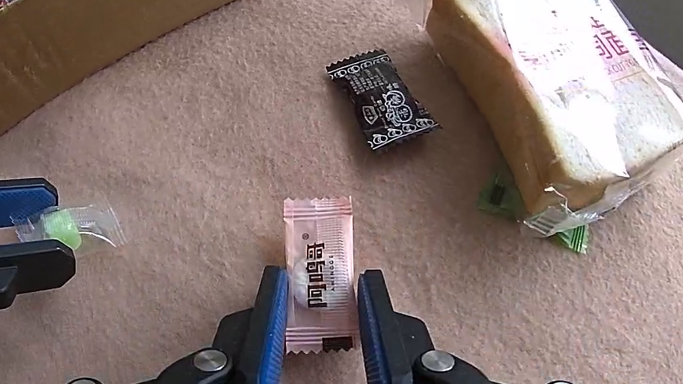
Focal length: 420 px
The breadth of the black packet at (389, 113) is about two centimetres.
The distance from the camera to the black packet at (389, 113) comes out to sixteen centimetres.
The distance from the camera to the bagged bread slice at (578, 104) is twelve centimetres.
